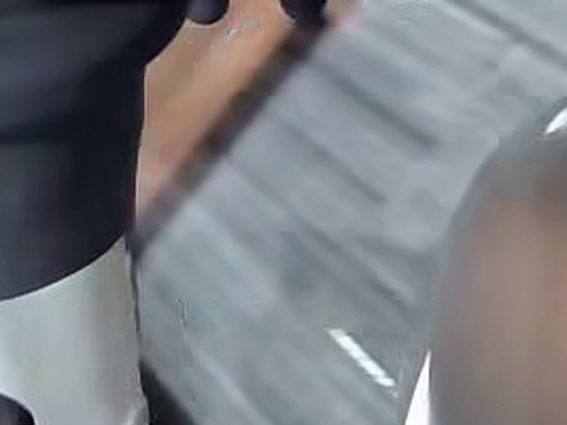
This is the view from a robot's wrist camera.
<question>Compute the depth of point x=198, y=277 in camera coordinates. Roughly is fine.</question>
<answer>I'd estimate 75 centimeters.</answer>
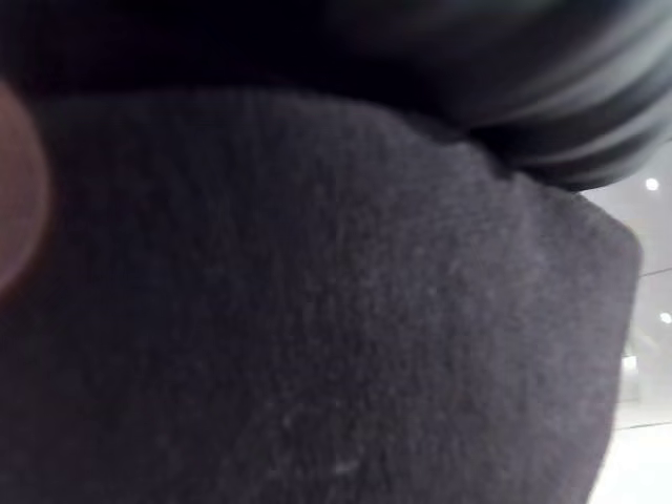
<question>Compute the depth of point x=503, y=174 in camera coordinates. Roughly is fine.</question>
<answer>I'd estimate 7 centimeters.</answer>
